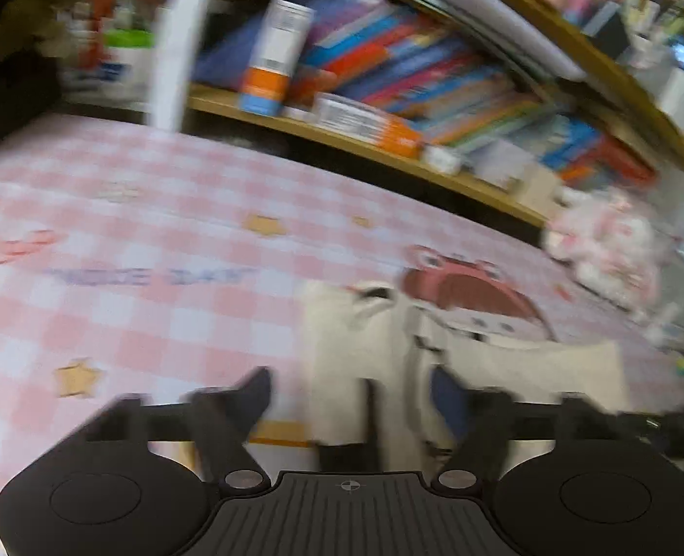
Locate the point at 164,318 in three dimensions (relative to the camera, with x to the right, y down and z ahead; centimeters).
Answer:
(-10.8, 2.4, 20.2)

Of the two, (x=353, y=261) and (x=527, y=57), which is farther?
(x=527, y=57)

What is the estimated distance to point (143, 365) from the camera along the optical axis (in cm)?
17.4

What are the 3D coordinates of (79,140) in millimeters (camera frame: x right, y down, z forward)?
(-296, -155, 311)

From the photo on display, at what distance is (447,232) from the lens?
16.86 inches

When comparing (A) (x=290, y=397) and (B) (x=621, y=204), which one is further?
(B) (x=621, y=204)

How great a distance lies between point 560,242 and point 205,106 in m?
0.53

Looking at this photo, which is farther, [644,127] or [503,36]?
[644,127]

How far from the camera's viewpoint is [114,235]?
23.4 cm

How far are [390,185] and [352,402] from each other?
1.191 ft

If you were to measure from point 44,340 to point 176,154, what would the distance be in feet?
0.85

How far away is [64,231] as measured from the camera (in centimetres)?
21.7

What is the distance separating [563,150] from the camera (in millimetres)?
510

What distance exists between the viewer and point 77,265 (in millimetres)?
201

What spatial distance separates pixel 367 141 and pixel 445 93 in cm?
14.1

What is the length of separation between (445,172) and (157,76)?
398mm

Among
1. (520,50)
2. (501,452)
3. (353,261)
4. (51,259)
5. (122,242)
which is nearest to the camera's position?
(501,452)

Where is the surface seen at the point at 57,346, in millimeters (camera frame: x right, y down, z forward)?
(-159, 37, 156)

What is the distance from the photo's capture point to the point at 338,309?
9.99 inches

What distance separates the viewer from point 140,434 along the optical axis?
69 millimetres

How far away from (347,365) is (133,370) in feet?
0.41

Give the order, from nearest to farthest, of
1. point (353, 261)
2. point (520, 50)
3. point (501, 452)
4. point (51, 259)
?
point (501, 452)
point (51, 259)
point (353, 261)
point (520, 50)

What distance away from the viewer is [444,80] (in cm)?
44.2
